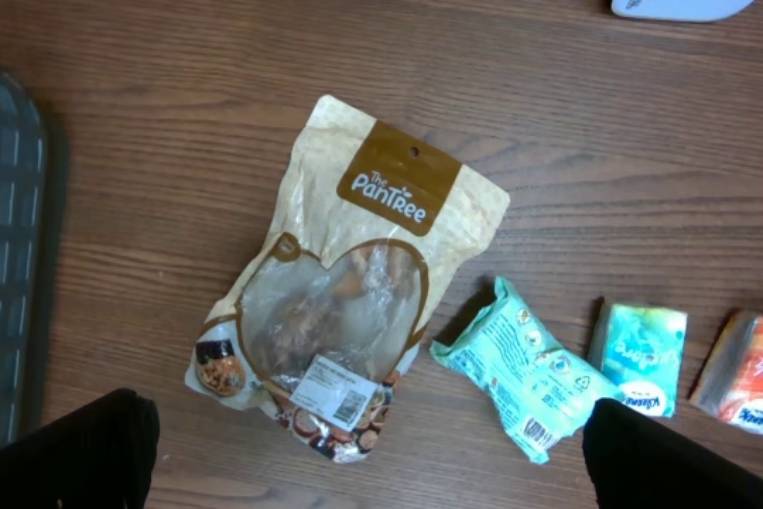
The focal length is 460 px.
By how much should the gripper move forward to bring its tips level with the teal packet @ (544, 388), in cm?
17.1 cm
By how much should the gripper move forward to bring its tips level with the tan Pantree snack bag @ (387, 214), in cm?
21.5 cm
Determine whether the gripper is lined up with the tan Pantree snack bag @ (387, 214) to a tolerance of 2.5 cm.
no
In the left-right direction, how far is the teal packet @ (544, 388) from the fingers, in cm?
right: 12.3 cm
